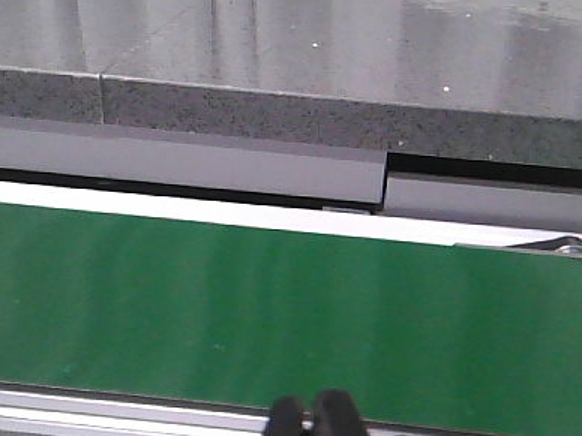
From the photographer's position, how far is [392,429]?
0.270 m

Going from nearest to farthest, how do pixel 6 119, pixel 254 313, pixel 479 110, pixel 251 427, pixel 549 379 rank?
pixel 251 427, pixel 549 379, pixel 254 313, pixel 479 110, pixel 6 119

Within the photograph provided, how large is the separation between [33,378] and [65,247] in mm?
105

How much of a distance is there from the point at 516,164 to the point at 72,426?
41.7 centimetres

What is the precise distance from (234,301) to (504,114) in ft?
0.967

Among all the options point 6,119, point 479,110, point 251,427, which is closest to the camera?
point 251,427

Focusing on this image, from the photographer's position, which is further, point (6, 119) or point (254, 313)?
point (6, 119)

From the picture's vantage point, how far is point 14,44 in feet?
2.039

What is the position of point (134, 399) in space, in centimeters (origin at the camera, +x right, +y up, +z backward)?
(-5.9, -6.8, -27.7)

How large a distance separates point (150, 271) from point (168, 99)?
9.21 inches

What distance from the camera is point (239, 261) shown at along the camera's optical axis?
1.225 ft

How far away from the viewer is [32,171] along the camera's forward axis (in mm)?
613

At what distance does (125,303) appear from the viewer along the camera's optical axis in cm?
33.4

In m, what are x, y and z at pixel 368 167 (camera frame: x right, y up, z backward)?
(0.061, 0.040, -0.586)

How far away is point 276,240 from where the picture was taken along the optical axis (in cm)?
39.6

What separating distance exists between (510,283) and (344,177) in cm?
24.4

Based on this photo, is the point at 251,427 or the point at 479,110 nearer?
the point at 251,427

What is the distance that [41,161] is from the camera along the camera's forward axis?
1.988 feet

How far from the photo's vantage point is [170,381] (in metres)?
0.285

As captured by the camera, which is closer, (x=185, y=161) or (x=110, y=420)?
(x=110, y=420)

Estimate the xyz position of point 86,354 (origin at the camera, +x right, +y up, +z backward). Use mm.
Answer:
(-83, -55, -298)

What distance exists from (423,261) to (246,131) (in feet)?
0.752

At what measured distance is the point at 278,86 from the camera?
22.46 inches
